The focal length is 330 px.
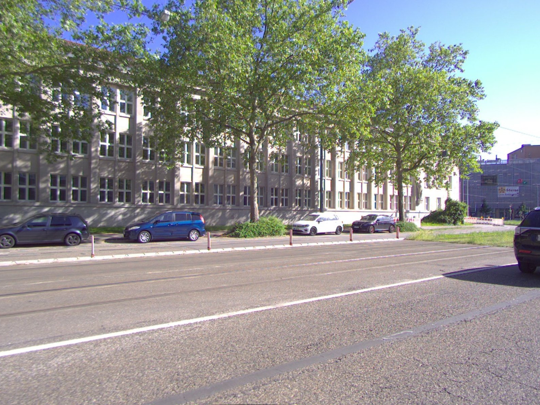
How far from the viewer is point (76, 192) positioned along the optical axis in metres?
29.4

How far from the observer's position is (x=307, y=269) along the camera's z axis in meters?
8.88

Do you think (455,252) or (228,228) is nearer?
(455,252)

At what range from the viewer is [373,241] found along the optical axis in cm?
1754

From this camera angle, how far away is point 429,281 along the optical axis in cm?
759

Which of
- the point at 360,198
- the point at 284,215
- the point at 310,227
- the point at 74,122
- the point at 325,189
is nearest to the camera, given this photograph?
the point at 74,122

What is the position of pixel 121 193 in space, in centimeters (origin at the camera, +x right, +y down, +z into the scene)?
(-1430, -85, 3119)

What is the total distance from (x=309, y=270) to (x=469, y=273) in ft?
13.1

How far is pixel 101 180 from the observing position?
29.3 m

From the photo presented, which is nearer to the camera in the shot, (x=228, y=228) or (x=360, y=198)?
(x=228, y=228)

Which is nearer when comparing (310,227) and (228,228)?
(310,227)

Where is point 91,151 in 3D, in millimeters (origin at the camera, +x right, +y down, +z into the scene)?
(-13673, -3756, 24730)

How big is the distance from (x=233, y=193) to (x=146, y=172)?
28.1ft

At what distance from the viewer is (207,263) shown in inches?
388

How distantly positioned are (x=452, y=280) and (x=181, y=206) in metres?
24.2

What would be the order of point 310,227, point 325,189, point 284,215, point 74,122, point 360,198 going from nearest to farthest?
point 74,122, point 310,227, point 284,215, point 325,189, point 360,198

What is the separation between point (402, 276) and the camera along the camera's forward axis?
26.8 feet

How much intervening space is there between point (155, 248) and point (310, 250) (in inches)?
256

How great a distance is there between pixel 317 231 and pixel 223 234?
6959mm

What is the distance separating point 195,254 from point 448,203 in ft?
145

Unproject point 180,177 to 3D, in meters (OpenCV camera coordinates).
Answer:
(-8.00, -2.13, 29.14)

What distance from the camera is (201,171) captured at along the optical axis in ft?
100.0

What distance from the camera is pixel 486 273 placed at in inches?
336
